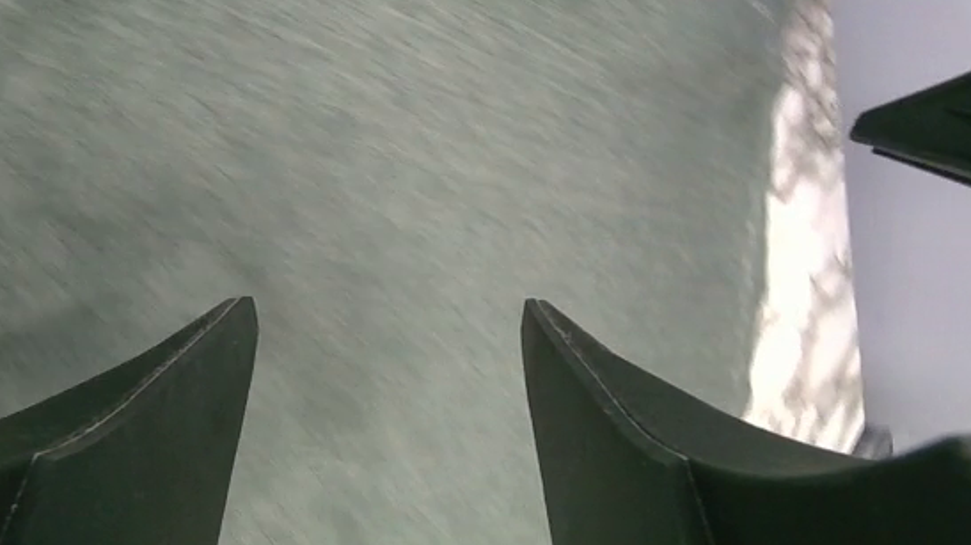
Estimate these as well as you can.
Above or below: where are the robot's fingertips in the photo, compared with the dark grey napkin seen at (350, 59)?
Below.
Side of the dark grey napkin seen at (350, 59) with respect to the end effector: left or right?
Left.
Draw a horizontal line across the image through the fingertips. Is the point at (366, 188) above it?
Yes.
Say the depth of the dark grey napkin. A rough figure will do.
Roughly 0.22 m.
